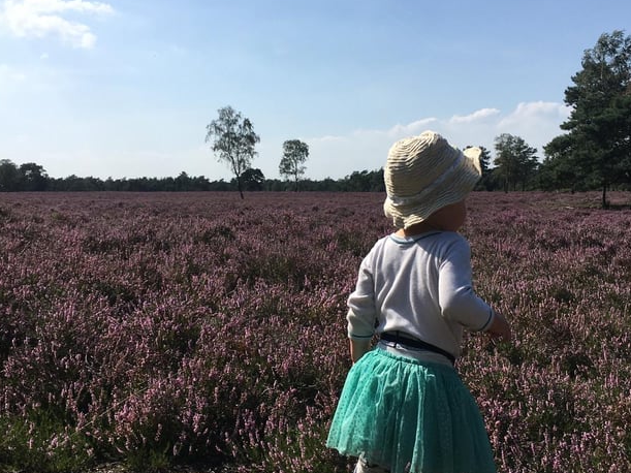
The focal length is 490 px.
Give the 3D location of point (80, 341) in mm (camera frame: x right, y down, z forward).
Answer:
(-1529, 681, 3181)

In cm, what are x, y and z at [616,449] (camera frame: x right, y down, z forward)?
(136, 97, 223)

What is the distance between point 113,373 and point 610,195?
43217 millimetres

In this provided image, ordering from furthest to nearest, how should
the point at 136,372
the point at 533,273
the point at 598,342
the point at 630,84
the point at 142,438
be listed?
the point at 630,84 > the point at 533,273 > the point at 598,342 > the point at 136,372 > the point at 142,438

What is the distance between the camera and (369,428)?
5.57 ft

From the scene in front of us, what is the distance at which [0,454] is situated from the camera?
232 cm

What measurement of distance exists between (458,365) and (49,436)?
2268mm

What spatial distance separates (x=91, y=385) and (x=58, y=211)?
14.0 m

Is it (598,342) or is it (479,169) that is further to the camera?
(598,342)

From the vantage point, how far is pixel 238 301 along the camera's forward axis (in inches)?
165

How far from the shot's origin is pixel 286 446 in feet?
7.63

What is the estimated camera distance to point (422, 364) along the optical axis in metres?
1.72

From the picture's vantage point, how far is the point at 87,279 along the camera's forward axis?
4688 mm

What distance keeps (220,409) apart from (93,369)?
0.88m

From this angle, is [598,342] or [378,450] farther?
[598,342]

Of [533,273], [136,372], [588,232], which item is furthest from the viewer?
[588,232]

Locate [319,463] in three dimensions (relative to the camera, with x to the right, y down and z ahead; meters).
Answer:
(0.02, 1.01, 2.19)

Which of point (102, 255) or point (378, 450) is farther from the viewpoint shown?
point (102, 255)

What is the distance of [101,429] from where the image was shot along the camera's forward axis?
97.9 inches

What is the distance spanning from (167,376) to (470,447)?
6.31 ft

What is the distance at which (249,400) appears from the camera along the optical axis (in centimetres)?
276

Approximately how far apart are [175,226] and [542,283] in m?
7.06

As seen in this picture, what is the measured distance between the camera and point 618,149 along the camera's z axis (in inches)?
1077
